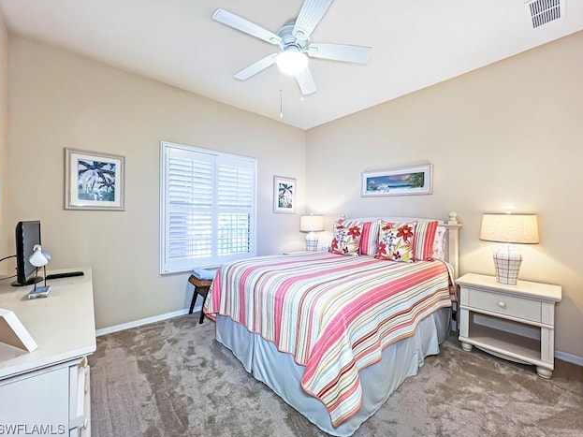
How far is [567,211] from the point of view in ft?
7.75

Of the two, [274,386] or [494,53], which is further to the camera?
[494,53]

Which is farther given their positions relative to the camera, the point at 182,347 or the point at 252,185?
the point at 252,185

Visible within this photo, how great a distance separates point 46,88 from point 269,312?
287 centimetres

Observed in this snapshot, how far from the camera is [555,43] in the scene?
240cm

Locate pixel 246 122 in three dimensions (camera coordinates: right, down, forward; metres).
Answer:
(-0.66, -1.42, 3.97)

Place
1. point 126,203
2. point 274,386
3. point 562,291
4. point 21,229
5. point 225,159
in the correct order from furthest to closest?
point 225,159 → point 126,203 → point 562,291 → point 274,386 → point 21,229

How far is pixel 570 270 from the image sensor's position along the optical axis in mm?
2354

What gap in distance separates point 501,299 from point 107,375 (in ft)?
10.7

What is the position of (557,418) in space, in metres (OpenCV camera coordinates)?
(1.66, 1.25, 1.69)

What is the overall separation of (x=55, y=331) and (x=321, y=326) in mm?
1191

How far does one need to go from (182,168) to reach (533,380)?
3911mm

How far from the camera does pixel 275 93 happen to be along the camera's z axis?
3.39 metres

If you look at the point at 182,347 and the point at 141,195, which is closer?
the point at 182,347

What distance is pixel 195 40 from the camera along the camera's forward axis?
2.39m

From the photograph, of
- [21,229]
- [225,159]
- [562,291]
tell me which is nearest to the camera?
[21,229]

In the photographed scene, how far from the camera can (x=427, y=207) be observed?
3293 mm

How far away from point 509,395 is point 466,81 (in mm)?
2948

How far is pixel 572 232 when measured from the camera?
2.34 m

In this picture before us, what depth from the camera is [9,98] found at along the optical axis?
2315 millimetres

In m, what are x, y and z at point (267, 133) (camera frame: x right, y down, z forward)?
(-0.38, -1.34, 4.25)

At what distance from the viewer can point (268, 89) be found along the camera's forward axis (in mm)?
3295

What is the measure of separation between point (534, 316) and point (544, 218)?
92 cm
